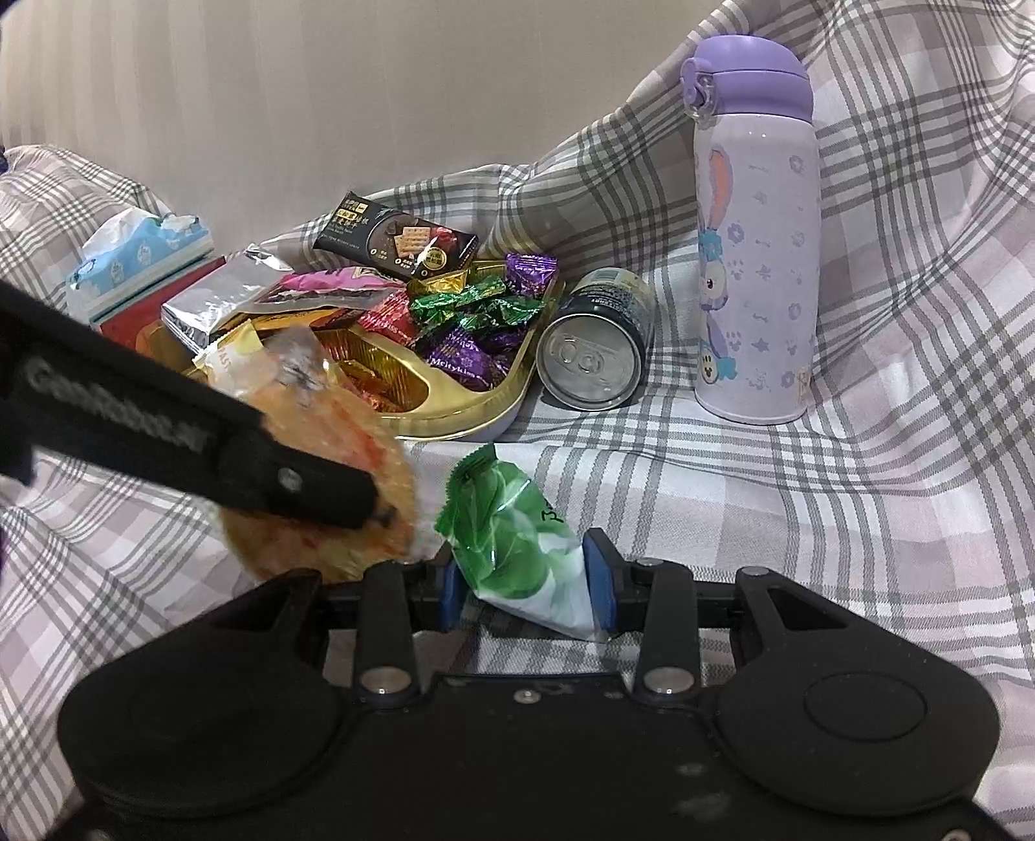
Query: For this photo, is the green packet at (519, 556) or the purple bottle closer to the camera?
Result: The green packet is in front.
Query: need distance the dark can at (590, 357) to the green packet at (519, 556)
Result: ~139 millimetres
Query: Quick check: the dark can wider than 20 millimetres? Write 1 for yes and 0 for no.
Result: 1
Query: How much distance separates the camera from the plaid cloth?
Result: About 157 millimetres.
